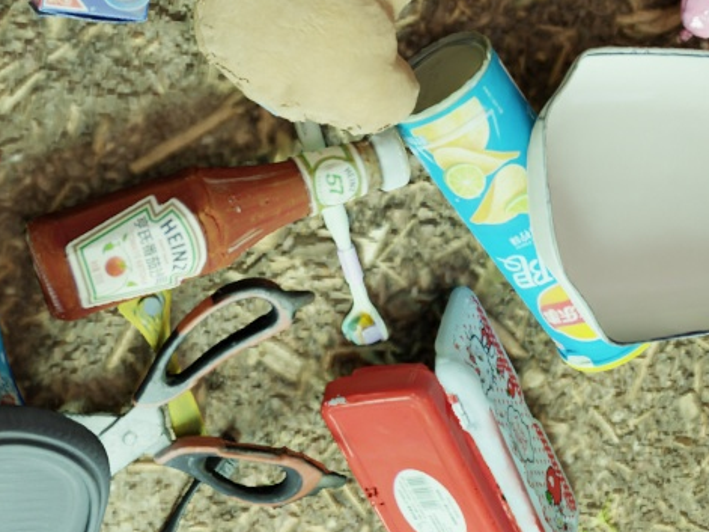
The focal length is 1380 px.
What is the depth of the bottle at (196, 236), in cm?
73.1
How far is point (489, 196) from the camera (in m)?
0.755
